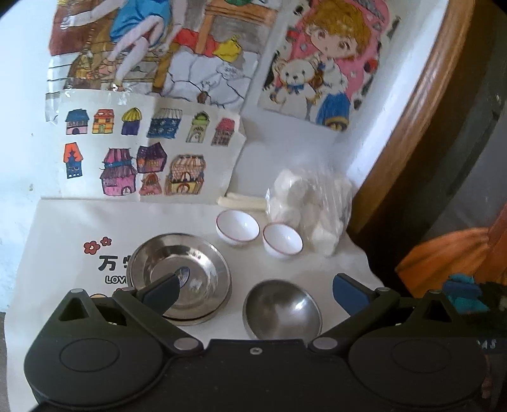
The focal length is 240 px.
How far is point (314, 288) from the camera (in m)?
0.450
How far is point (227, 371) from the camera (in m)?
0.047
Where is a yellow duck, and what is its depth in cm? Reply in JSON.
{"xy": [227, 50], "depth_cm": 32.2}
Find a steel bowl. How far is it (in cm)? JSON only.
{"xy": [279, 309], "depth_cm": 35.9}
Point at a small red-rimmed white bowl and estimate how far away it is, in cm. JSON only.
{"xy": [236, 228], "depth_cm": 49.1}
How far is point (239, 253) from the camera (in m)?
0.458
